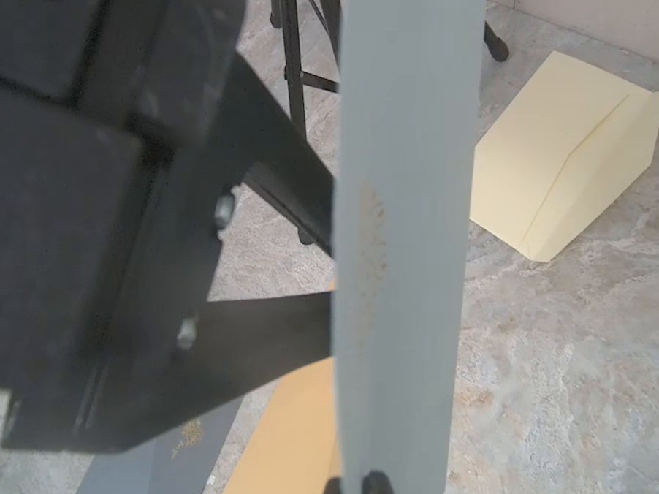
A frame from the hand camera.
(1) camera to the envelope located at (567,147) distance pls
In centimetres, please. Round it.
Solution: 50
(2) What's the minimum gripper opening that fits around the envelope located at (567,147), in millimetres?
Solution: 140
